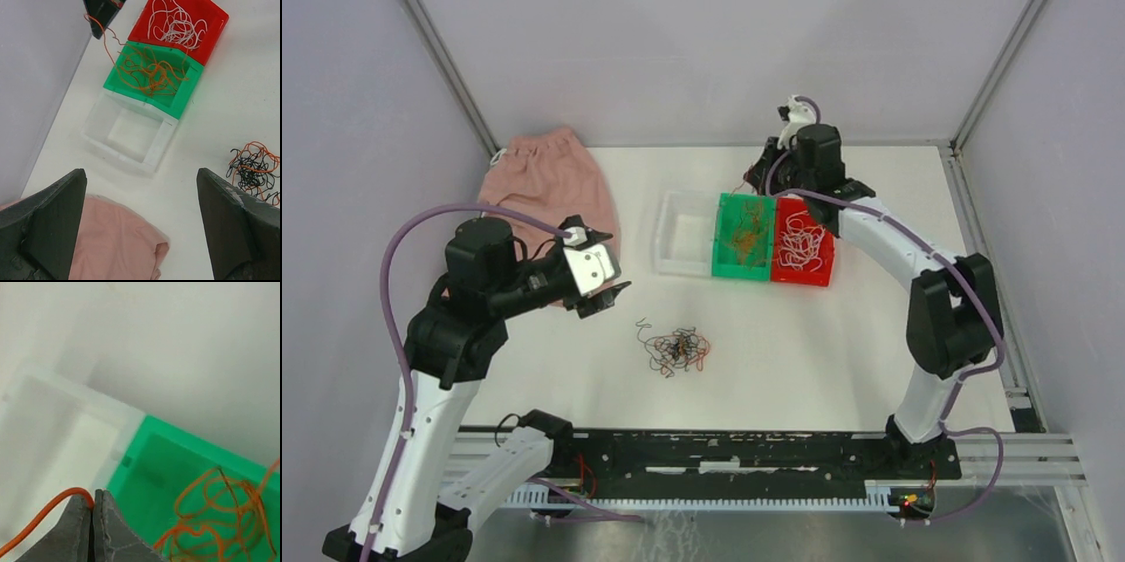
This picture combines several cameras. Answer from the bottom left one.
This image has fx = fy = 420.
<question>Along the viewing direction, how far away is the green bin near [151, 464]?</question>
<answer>29.2 centimetres.</answer>
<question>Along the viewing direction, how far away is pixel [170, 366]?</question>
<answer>38.1 centimetres.</answer>
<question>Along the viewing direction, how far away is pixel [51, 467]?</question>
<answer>38.9 centimetres.</answer>
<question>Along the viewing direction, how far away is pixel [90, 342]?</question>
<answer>41.7 centimetres.</answer>
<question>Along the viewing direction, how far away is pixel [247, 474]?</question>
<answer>25.5 centimetres.</answer>
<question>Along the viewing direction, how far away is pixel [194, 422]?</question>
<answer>35.7 centimetres.</answer>
